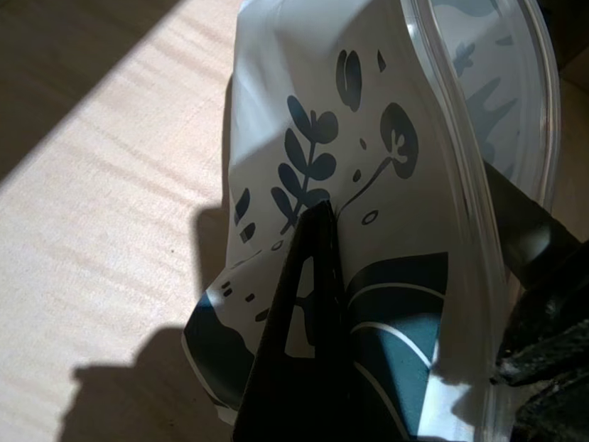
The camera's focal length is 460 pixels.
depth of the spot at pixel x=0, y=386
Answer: 159 mm
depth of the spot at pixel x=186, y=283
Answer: 186 mm
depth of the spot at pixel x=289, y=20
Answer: 139 mm
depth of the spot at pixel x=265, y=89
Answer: 158 mm
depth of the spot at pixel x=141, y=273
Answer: 183 mm
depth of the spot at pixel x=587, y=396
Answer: 63 mm
